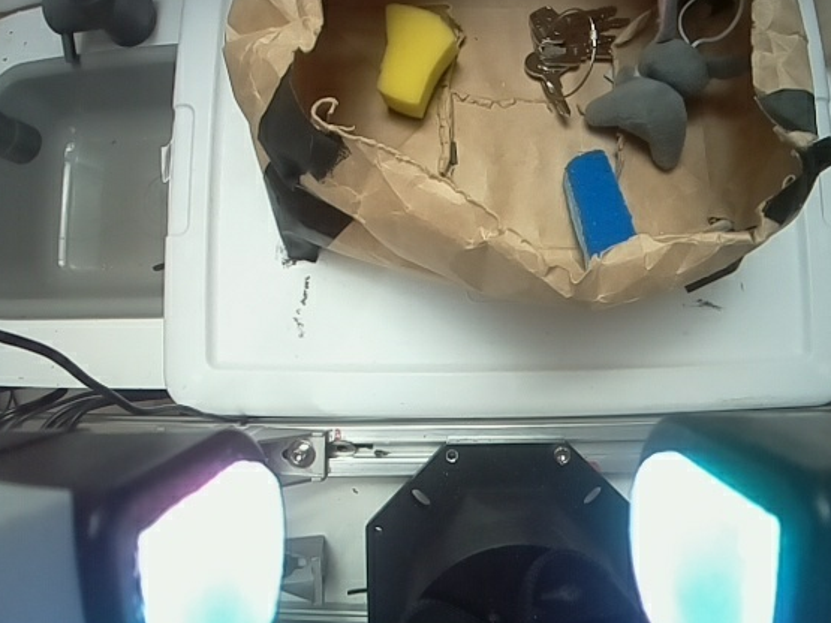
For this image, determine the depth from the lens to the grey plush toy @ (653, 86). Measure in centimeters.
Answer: Approx. 26.4 cm
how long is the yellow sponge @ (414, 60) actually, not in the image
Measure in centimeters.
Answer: Approx. 6.1 cm
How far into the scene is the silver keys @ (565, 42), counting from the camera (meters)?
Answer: Approx. 0.299 m
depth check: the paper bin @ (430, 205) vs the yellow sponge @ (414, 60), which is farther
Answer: The yellow sponge
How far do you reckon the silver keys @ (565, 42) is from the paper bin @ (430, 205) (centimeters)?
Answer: Approx. 19.6 cm
